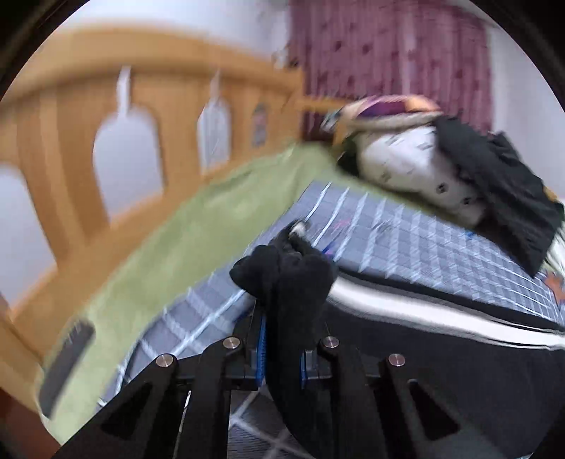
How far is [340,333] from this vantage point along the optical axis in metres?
0.199

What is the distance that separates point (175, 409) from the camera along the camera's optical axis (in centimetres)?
5.2

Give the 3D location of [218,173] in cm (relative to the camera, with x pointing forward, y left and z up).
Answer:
(52.3, 15.6, 18.3)

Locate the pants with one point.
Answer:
(290, 279)

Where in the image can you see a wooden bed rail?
(106, 117)

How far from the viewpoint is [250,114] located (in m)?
0.584

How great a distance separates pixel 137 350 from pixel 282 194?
0.412 metres

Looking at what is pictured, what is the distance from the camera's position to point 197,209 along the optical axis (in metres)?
0.407

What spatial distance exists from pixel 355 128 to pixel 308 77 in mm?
1817

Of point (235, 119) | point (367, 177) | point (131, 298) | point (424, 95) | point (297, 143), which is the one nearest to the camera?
point (131, 298)

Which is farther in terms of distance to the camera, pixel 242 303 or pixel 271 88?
pixel 271 88

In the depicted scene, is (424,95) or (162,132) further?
(424,95)

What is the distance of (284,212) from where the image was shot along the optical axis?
1.361 feet

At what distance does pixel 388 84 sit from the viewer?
1529 mm

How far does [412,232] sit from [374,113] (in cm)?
37.0

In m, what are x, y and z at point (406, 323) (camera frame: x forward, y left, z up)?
(0.205, -0.144, -0.089)

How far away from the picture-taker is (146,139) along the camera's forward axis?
297 mm

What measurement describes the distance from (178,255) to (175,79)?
1.100ft

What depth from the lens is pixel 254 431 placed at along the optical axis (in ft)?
0.403
